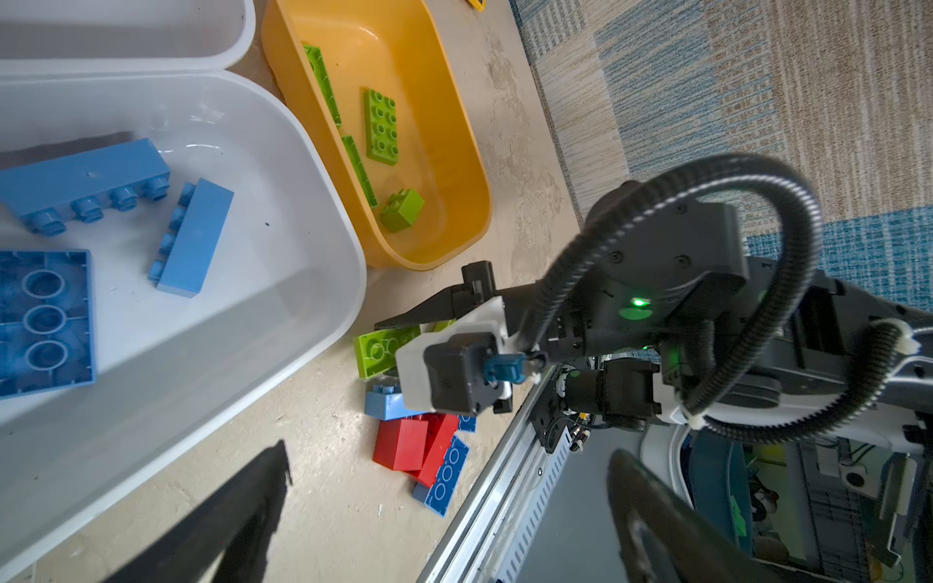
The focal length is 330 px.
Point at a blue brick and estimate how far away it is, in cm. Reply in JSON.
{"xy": [189, 241], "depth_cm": 18.9}
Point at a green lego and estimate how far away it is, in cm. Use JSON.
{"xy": [377, 104], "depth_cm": 32.3}
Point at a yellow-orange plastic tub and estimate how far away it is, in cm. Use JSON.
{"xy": [377, 41], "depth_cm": 33.8}
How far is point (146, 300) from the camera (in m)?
0.196
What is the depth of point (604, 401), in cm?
44.1
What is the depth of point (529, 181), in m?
0.551
